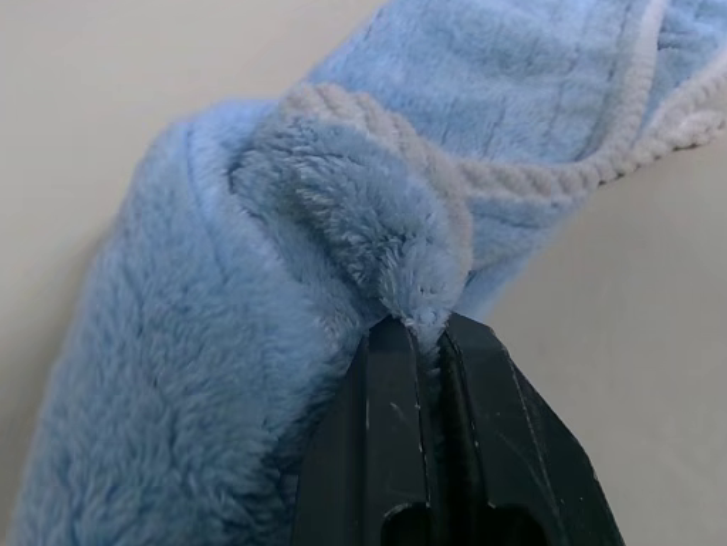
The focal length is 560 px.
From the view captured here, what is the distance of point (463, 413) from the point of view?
2.61 inches

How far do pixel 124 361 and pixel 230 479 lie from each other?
0.023 meters

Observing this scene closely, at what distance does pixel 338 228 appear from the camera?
8.8cm

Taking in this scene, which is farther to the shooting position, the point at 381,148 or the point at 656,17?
the point at 656,17

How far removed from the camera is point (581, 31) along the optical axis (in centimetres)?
15.1

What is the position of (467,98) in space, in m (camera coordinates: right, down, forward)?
(0.024, -0.041, 0.132)

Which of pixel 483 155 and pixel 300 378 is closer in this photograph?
pixel 300 378

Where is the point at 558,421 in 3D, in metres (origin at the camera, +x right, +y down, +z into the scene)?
(0.024, 0.018, 0.067)

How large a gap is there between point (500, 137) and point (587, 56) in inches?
1.74

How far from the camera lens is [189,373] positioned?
0.255 ft

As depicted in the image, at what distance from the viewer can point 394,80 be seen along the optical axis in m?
0.134

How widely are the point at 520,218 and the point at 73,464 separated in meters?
0.090

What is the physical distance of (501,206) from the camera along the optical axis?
0.112m

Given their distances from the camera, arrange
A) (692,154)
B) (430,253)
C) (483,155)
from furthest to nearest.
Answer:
(692,154), (483,155), (430,253)

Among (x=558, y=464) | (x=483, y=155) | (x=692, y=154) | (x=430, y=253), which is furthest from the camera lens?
(x=692, y=154)

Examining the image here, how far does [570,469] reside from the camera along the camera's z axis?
0.061 metres

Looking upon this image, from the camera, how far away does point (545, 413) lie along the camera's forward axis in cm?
6.8

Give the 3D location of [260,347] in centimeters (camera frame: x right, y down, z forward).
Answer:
(-1.5, 1.1, 8.0)

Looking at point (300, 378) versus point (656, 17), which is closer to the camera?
point (300, 378)

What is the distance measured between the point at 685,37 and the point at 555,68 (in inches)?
2.19

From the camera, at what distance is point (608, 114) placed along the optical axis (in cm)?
13.8

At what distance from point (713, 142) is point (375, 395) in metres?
0.168

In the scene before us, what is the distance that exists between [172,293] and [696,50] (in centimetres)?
16.5
